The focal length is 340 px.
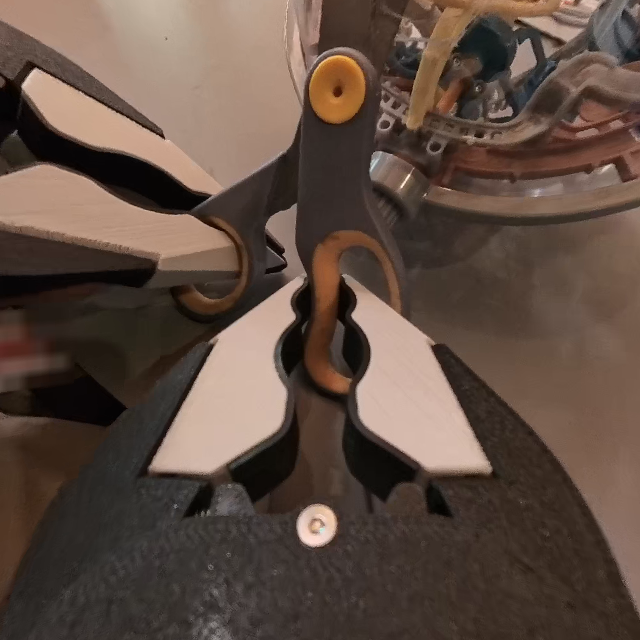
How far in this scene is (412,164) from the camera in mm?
124

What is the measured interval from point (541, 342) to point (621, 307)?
64mm

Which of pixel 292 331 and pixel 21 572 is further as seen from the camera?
pixel 292 331

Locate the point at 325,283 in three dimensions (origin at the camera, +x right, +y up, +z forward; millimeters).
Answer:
(2, 13, 123)

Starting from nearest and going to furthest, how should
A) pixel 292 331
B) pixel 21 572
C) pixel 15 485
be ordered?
pixel 21 572 < pixel 292 331 < pixel 15 485

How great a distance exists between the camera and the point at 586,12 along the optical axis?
9.5cm

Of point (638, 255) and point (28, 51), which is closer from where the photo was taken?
point (28, 51)

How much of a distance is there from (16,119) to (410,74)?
5.05 inches

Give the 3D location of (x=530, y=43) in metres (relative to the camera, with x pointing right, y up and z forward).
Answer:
(0.065, 0.085, 0.100)

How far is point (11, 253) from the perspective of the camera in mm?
85

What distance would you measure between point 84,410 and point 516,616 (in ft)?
0.504

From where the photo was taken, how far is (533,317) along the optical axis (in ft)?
0.592

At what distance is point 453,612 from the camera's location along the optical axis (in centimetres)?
4.4

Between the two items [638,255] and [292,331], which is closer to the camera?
[292,331]

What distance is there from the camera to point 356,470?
0.253 ft

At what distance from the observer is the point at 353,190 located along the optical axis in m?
0.106

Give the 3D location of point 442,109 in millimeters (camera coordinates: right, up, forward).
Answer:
(43, 73, 115)

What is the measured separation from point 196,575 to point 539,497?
0.057m

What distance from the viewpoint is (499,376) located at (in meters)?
0.162

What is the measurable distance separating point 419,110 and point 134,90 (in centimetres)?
21.1

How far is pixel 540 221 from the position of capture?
0.128 meters

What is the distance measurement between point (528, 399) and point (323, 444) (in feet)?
0.323

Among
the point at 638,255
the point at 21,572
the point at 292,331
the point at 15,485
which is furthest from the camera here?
the point at 638,255
